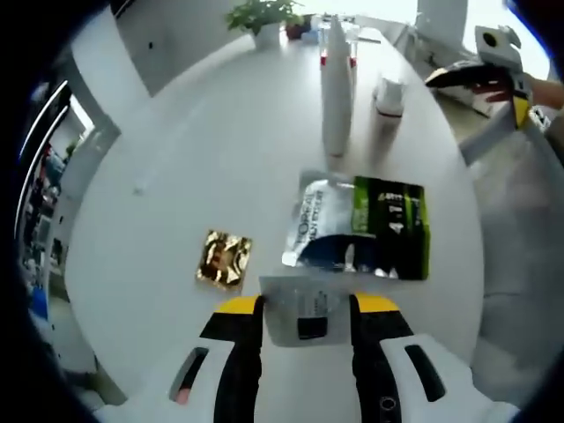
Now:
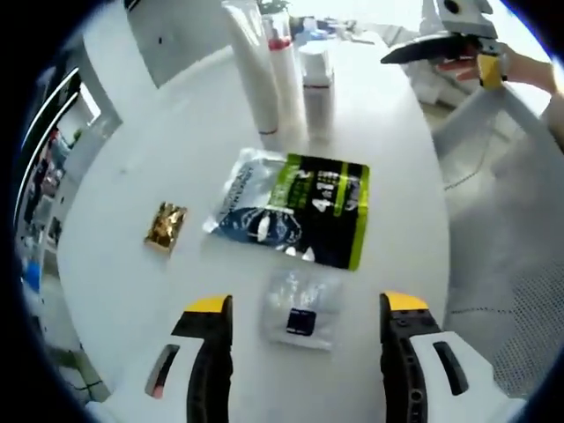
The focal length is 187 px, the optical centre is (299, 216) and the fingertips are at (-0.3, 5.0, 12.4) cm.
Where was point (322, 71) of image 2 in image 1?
[398, 101]
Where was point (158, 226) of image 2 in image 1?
[212, 260]
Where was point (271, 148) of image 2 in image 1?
[335, 170]
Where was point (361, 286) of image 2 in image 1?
[428, 293]
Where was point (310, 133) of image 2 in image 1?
[372, 155]
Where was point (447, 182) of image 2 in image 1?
[478, 198]
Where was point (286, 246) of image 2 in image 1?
[373, 268]
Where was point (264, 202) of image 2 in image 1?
[346, 228]
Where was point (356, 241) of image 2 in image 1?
[425, 256]
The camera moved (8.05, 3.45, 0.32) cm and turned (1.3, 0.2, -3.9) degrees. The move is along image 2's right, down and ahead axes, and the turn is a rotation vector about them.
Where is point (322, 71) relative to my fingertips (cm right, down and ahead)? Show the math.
Match in image 1: (398, 101)
Lens distortion: too large to triangulate
Estimated depth ≈ 13.6 cm
Right of the camera ≈ 2.2 cm
Down from the camera ≈ -13.6 cm
Offset = (right, down, depth) − fingertips = (2.2, -13.6, 13.6) − (-0.3, 5.0, 12.4) = (2.5, -18.6, 1.2) cm
If I closed now, would that point be between the fingertips? no
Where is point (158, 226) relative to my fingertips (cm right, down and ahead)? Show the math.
Match in image 1: (212, 260)
Lens distortion: too large to triangulate
Estimated depth ≈ 19.2 cm
Right of the camera ≈ -18.4 cm
Down from the camera ≈ 1.3 cm
Offset = (right, down, depth) − fingertips = (-18.4, 1.3, 19.2) − (-0.3, 5.0, 12.4) = (-18.1, -3.7, 6.8) cm
If I closed now, would that point be between the fingertips? no
